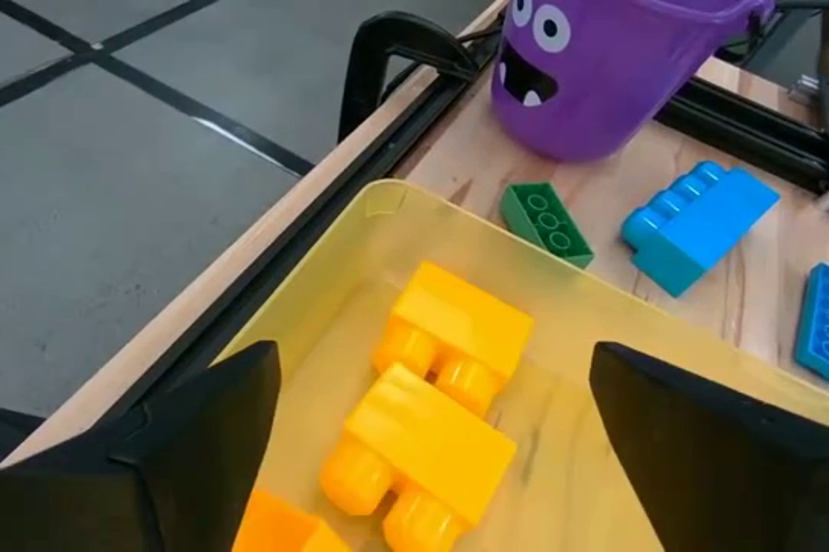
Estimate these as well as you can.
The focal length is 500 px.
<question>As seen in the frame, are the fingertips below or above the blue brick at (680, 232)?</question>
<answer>Below</answer>
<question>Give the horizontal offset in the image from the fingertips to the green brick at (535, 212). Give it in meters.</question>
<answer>right by 0.075</answer>
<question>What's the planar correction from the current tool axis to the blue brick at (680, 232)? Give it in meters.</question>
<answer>right by 0.168 / down by 0.021</answer>
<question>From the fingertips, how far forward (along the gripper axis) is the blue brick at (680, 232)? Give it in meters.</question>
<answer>0.206</answer>
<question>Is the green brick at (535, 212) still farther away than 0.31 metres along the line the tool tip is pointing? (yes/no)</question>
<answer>No</answer>
